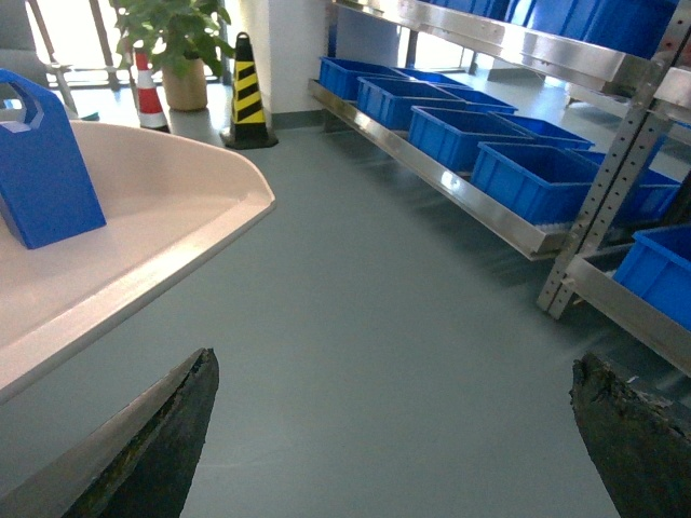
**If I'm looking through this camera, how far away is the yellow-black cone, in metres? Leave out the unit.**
2.46

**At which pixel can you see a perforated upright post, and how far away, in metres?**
x=611, y=172, 1.27 meters

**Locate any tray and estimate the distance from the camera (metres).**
x=162, y=228, 0.28 meters

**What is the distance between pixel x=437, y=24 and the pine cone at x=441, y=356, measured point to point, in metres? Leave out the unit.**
Can't see any pine cone

